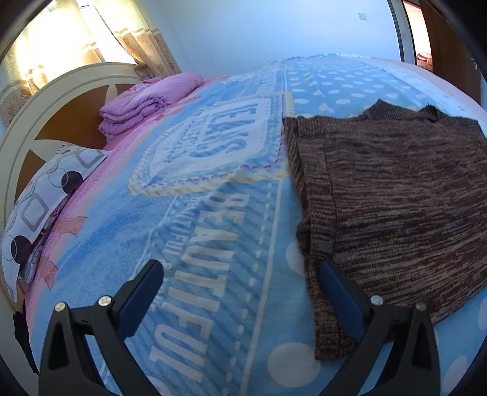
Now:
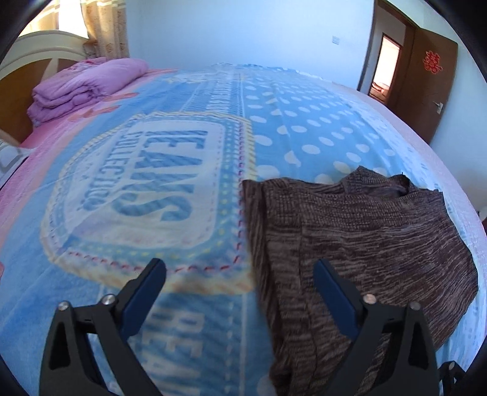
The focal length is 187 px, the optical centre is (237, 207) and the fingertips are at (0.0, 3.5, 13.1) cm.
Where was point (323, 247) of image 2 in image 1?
[346, 143]
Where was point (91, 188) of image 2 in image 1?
[172, 153]
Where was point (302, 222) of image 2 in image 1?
[326, 131]
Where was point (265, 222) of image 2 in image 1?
[297, 136]
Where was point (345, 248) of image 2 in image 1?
[372, 147]
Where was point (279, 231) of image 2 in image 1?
[308, 139]
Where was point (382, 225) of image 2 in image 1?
[408, 134]
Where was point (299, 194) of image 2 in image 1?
[325, 119]
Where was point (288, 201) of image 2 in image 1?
[315, 123]
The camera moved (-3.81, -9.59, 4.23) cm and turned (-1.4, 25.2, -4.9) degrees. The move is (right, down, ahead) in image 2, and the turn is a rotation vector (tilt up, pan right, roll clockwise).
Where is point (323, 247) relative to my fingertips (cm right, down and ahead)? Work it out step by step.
In image 1: (346, 143)
Lens distortion: too large to triangulate
Depth by eye ≈ 14.9 cm
Right of the camera ≈ 7.5 cm
Down from the camera ≈ 3.5 cm
From the fingertips = (right, down, depth) − fingertips = (7.5, 3.5, 14.9) − (0.0, 3.5, 13.1) = (7.5, 0.0, 1.8) cm
Between the fingers? no
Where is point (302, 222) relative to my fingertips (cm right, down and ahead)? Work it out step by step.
In image 1: (326, 131)
Lens distortion: too large to triangulate
Depth by eye ≈ 16.4 cm
Right of the camera ≈ 6.0 cm
Down from the camera ≈ 1.4 cm
From the fingertips = (right, down, depth) − fingertips = (6.0, 1.4, 16.4) − (0.0, 3.5, 13.1) = (6.0, -2.1, 3.3) cm
Between the fingers? no
